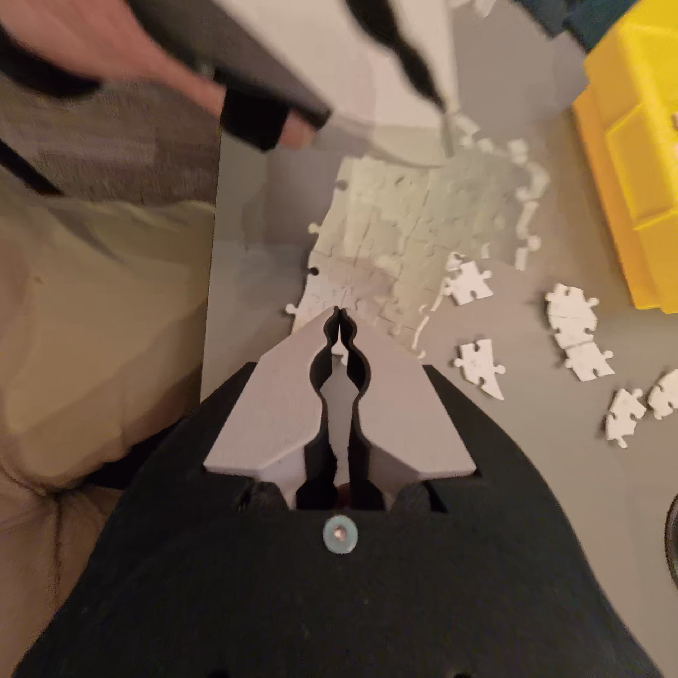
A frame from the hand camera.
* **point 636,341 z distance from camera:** 22.1cm
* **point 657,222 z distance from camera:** 18.9cm
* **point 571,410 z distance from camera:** 20.1cm
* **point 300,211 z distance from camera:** 18.7cm
